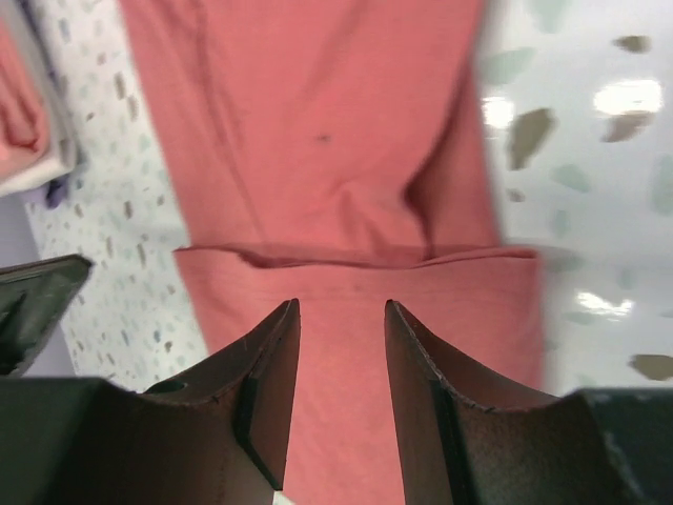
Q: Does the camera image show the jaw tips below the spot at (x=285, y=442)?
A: No.
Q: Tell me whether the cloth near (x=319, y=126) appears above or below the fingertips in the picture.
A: The cloth near (x=319, y=126) appears above the fingertips in the picture.
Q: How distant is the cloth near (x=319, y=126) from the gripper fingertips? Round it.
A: Distance is 4in.
